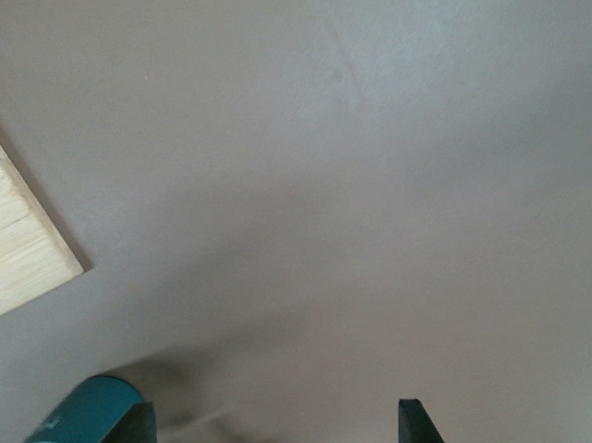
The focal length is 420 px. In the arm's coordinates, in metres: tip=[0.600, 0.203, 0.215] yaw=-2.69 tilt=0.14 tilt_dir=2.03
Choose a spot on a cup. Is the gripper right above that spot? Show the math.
Cup: at (66, 433)
Going straight down, the gripper lands at: (289, 262)
Error right in the image: about -0.177 m
Error up in the image: about -0.115 m
Image right, in the arm's axes = (cos(yaw), sin(yaw)) = (cos(-2.69), sin(-2.69)) = (-0.900, -0.436)
Image up, in the arm's axes = (-sin(yaw), cos(yaw)) = (0.436, -0.900)
Move = error right * image right + error up * image up = -0.177 * (-0.900, -0.436) + (-0.115) * (0.436, -0.900) = (0.109, 0.181) m
Goal = tip + move = (0.600, 0.203) + (0.109, 0.181) = (0.709, 0.384) m
Distance to move = sqrt(0.109^2 + 0.181^2) = 0.211 m
Lined up (within 0.02 m)? 0.211 >= 0.02, so no
